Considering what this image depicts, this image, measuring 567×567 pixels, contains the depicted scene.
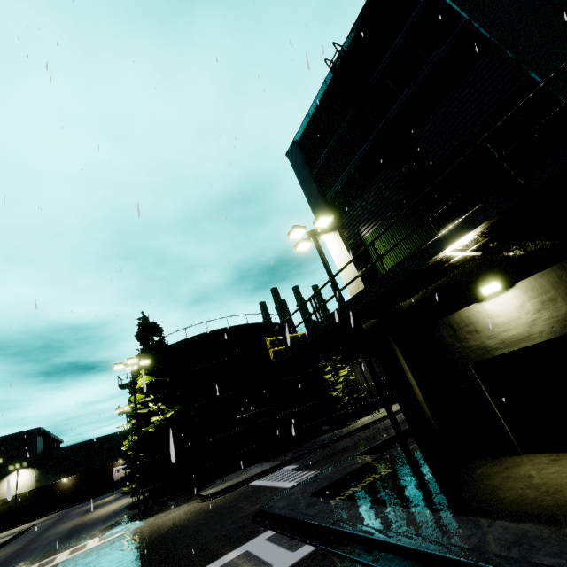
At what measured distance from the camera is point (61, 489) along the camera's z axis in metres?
58.2

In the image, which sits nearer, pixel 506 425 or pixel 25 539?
pixel 506 425

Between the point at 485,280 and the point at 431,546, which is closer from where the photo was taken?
the point at 431,546

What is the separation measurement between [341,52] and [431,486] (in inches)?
607

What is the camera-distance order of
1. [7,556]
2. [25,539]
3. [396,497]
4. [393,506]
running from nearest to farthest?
[393,506] → [396,497] → [7,556] → [25,539]

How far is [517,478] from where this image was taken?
623 cm

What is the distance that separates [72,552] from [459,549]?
69.6ft

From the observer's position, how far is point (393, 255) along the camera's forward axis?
33.6 ft

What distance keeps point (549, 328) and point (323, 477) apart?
32.6 feet

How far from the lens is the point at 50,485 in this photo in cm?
5781

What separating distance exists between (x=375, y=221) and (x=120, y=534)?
21511 millimetres

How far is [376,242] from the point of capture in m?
10.8

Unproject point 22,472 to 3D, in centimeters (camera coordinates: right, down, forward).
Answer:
(-4996, 3622, 5428)

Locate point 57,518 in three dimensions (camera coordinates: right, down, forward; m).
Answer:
(-32.81, 34.09, 41.09)

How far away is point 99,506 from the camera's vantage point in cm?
3725

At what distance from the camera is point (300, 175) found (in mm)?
14383

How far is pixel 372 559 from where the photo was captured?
5.54 metres

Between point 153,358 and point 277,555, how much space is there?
20347mm

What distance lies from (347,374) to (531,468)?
31.3 meters

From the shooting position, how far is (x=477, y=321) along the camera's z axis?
26.4 ft

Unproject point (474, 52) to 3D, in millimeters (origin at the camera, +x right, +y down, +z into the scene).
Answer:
(5217, -6306, 7746)

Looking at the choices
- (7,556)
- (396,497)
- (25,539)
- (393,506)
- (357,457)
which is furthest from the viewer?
(25,539)
